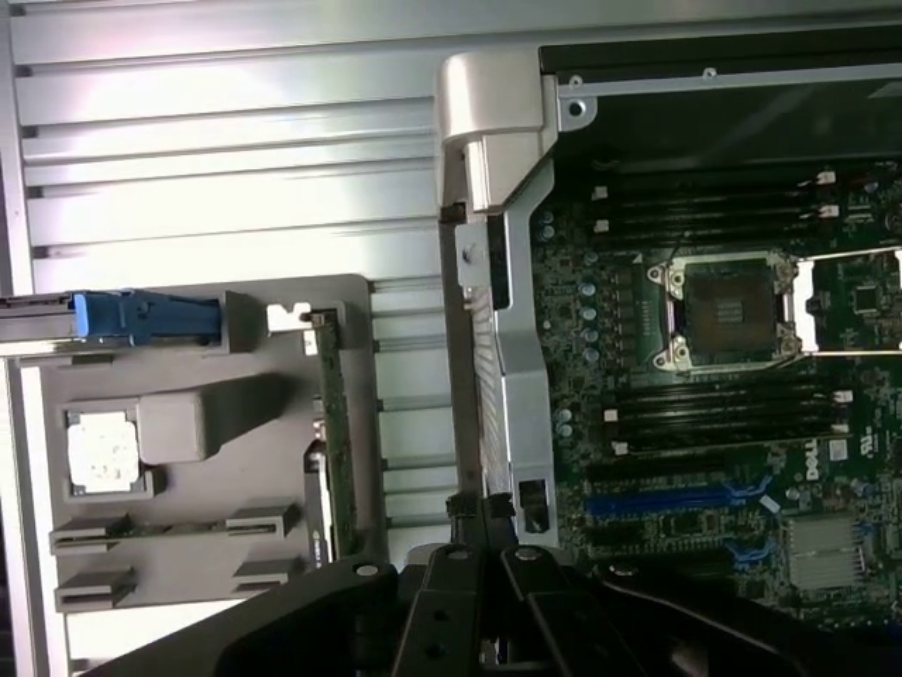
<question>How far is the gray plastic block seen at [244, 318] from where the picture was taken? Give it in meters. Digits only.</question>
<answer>0.348</answer>
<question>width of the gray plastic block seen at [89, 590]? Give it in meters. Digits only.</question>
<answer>0.025</answer>
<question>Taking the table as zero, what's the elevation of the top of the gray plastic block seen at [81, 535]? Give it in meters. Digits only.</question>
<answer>0.033</answer>
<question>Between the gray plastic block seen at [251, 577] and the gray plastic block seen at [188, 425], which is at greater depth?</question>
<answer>gray plastic block seen at [251, 577]</answer>
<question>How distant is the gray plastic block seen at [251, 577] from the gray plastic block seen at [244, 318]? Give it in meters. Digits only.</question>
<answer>0.163</answer>
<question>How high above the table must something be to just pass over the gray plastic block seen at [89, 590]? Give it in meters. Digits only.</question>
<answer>0.031</answer>
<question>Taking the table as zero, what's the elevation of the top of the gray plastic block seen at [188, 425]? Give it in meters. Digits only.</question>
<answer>0.140</answer>
